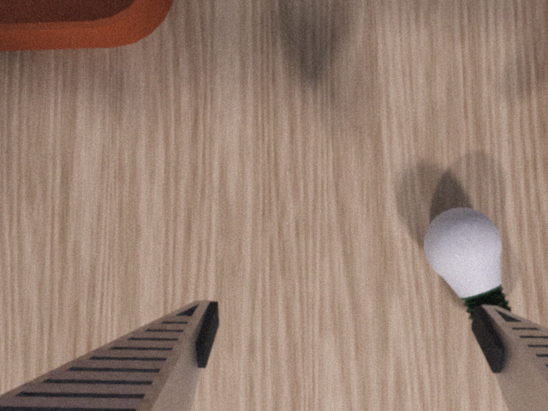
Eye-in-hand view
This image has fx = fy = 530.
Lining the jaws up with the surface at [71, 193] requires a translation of 11.7 centimetres to the left and 0.4 centimetres up.
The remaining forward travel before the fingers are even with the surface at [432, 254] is 5.4 centimetres.
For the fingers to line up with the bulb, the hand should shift 4.7 centimetres to the right.
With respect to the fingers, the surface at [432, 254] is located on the right.
